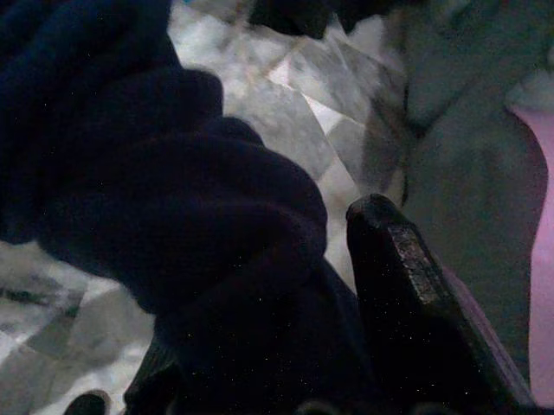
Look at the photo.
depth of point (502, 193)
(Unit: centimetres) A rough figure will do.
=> Approximately 55 centimetres.
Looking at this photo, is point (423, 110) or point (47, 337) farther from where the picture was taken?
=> Point (423, 110), I'd say.
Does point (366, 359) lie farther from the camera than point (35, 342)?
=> no
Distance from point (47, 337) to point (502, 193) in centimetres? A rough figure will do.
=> About 81 centimetres apart.
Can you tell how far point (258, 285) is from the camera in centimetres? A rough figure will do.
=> The camera is 6 centimetres from point (258, 285).
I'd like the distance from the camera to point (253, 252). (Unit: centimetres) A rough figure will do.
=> Around 7 centimetres.
